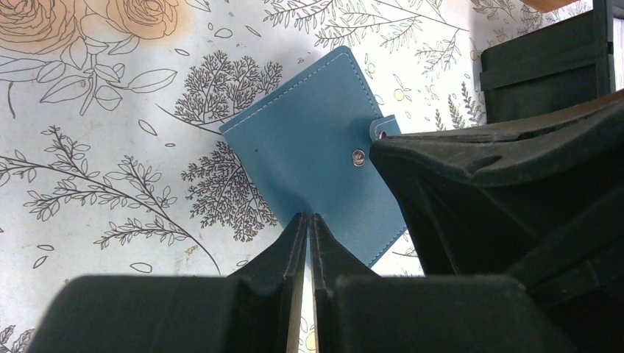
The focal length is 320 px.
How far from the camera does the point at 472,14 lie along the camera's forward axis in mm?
240

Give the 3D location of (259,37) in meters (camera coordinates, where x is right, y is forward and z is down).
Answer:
(-0.027, 0.157, -0.071)

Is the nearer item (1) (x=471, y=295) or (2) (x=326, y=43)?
(1) (x=471, y=295)

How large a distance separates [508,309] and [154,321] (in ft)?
0.114

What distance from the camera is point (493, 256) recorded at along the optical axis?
97 millimetres

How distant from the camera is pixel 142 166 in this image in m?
0.133

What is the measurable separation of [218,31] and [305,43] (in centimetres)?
4.6

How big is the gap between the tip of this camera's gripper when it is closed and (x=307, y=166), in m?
0.025

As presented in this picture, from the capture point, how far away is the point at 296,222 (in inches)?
5.02

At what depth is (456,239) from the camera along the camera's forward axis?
0.345 ft

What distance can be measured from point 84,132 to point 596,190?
0.520 feet

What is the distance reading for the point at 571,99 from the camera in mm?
196

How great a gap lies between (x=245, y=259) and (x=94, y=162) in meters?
0.077

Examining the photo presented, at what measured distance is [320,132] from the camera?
151 mm

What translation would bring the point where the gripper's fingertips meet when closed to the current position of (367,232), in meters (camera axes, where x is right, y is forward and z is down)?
(0.031, 0.017, 0.009)

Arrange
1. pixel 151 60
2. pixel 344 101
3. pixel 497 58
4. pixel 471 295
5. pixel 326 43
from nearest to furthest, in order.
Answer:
pixel 471 295 < pixel 151 60 < pixel 344 101 < pixel 326 43 < pixel 497 58

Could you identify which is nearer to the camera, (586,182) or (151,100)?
(586,182)

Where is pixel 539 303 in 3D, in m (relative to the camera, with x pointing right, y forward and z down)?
(0.049, 0.067, 0.027)

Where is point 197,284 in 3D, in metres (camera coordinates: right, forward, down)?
(-0.012, 0.033, 0.011)

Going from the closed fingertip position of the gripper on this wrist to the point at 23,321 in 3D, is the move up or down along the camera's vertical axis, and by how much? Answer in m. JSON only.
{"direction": "down", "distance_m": 0.033}

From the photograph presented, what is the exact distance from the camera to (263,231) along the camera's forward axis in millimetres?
160

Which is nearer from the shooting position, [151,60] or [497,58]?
[151,60]

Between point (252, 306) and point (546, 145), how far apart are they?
0.227ft

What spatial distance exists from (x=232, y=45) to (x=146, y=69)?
0.133ft

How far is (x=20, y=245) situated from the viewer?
11.4 cm

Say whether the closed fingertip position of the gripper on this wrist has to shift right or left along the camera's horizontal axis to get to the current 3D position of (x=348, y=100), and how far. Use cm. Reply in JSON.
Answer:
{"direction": "right", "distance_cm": 2.0}

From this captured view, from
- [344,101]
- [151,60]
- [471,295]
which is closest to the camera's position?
[471,295]
